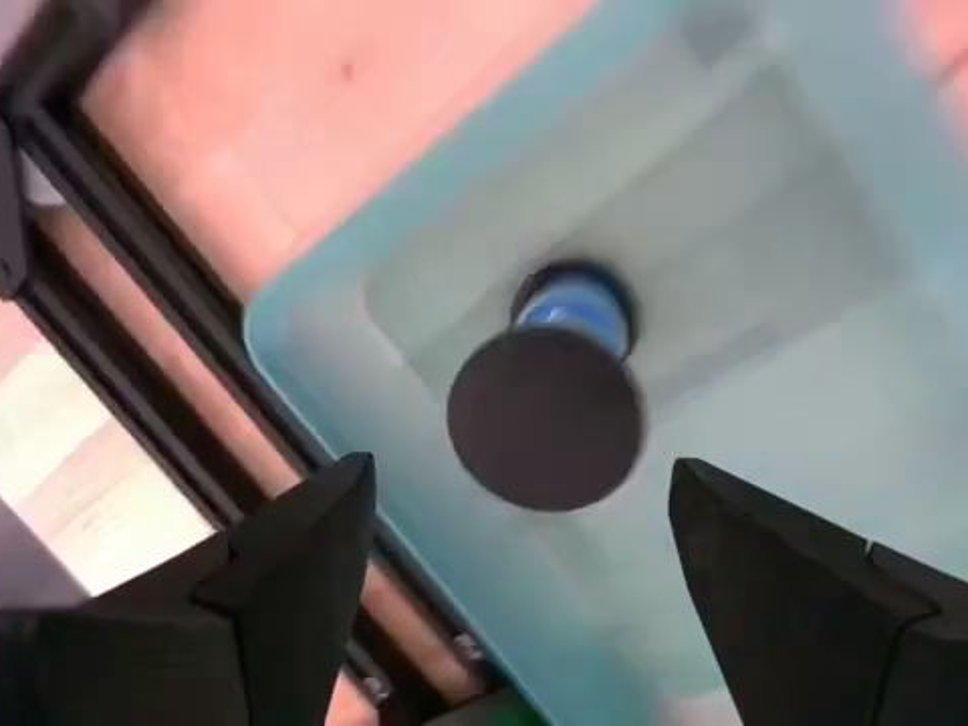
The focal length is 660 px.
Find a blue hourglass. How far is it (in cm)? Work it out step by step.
Position in the image: (547, 414)
Endpoints: (449, 398), (631, 379)
Apparent span = √((631 − 449)² + (398 − 379)²) = 183 px
Physical span ≈ 4.2 cm
Depth = focal length × physical span ÷ apparent span = 660 × 4.2 ÷ 183 = 15.1 cm
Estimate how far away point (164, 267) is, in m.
0.256
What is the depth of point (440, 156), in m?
0.238
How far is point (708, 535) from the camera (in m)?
0.091
